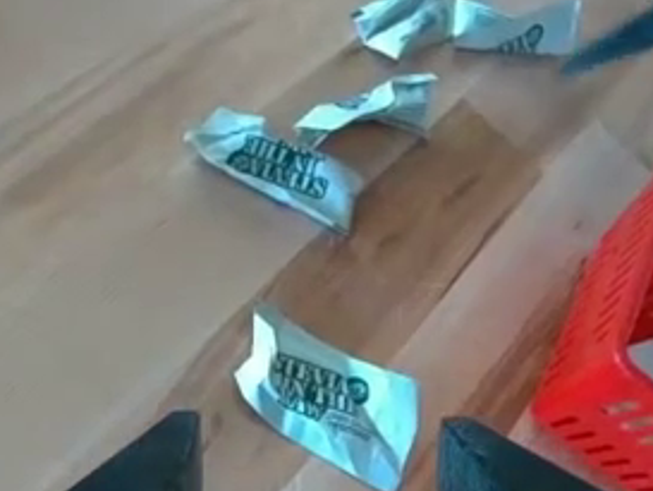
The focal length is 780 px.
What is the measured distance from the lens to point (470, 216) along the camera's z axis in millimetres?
286

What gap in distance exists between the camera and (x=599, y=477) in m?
0.25

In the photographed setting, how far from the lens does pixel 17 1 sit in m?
0.25

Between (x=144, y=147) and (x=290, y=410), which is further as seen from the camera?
(x=144, y=147)

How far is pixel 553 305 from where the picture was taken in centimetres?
28.3

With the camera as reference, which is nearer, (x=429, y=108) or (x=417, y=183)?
(x=417, y=183)

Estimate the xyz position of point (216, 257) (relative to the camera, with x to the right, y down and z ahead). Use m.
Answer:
(-0.034, 0.004, 0.233)

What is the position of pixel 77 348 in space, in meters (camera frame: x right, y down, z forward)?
(-0.067, 0.027, 0.201)

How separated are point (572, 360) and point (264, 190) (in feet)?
0.36

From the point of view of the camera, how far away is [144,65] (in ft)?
0.84

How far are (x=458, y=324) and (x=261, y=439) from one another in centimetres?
8.3

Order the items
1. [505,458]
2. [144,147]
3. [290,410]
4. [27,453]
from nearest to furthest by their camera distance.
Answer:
1. [505,458]
2. [27,453]
3. [290,410]
4. [144,147]

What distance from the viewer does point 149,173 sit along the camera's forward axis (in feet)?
0.78

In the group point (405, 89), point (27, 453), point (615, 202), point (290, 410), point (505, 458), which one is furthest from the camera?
point (615, 202)

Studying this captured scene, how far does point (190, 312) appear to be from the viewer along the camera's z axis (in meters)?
0.22

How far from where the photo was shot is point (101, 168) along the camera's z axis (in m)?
0.23

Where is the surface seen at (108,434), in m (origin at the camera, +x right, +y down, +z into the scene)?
(-0.057, 0.049, 0.193)

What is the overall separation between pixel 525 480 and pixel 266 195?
0.18 metres

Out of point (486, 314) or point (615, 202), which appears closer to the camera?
point (486, 314)

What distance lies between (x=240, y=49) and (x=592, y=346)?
0.501ft

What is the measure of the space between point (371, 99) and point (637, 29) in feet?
0.33

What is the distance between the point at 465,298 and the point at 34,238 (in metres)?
0.14

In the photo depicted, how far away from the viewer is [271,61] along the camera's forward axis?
281 mm
